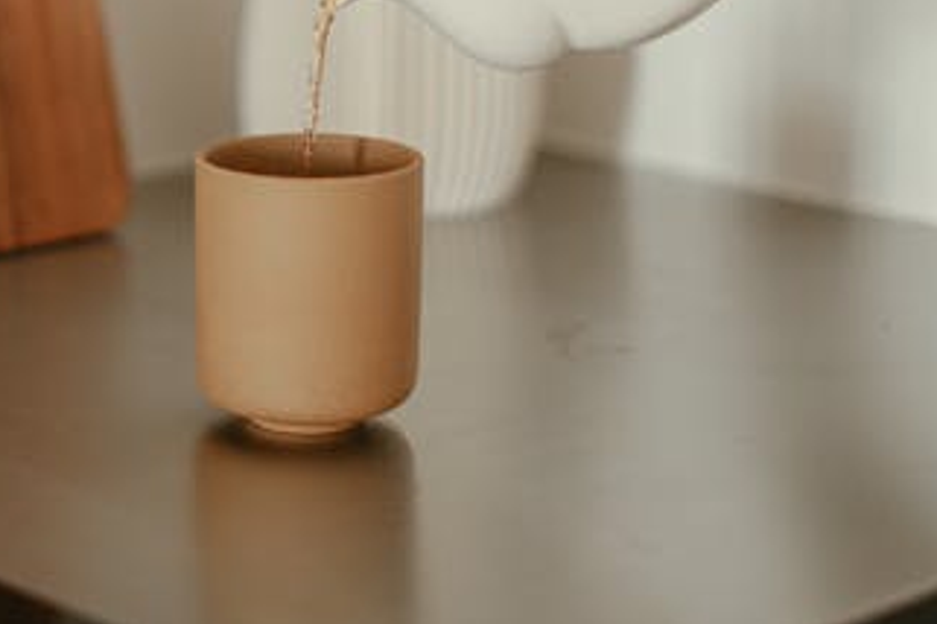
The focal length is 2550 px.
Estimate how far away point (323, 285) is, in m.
1.02
